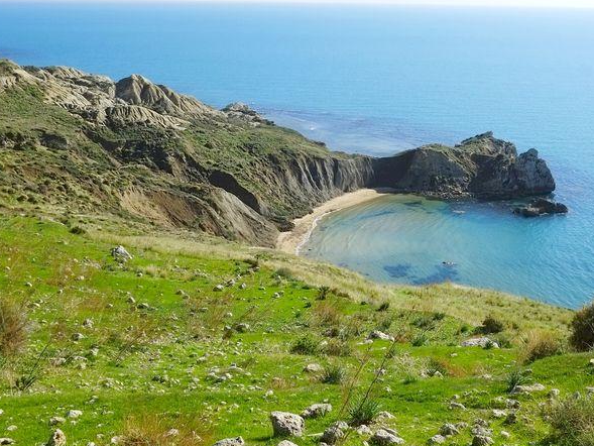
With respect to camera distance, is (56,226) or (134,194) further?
(134,194)

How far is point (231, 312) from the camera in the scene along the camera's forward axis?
26.0 metres

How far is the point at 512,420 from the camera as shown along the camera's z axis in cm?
1296

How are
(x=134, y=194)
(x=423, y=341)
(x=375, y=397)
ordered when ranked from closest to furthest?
1. (x=375, y=397)
2. (x=423, y=341)
3. (x=134, y=194)

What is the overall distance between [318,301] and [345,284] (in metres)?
11.3

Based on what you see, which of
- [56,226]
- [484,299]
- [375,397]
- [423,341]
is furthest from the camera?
[484,299]

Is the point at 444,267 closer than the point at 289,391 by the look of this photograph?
No

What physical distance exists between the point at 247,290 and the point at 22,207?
2268 centimetres

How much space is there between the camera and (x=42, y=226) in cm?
3578

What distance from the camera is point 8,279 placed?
2487cm

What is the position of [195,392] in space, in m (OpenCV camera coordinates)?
(-2.56, 4.31, 14.69)

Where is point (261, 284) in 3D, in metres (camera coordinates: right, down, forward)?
(-1.92, 3.43, 31.90)

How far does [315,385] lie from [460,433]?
478 centimetres

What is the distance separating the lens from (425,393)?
15546 mm

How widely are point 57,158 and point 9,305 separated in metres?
47.7

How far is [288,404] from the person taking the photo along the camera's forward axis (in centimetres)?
1411

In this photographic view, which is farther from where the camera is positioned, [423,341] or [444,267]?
[444,267]

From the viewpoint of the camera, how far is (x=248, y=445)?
11209mm

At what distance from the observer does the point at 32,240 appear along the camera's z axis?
31590 mm

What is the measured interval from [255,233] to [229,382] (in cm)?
5983

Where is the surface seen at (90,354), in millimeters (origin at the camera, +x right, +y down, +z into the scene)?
(-6358, 4076, 18110)

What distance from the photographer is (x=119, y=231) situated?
4370 centimetres

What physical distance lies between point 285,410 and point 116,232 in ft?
105
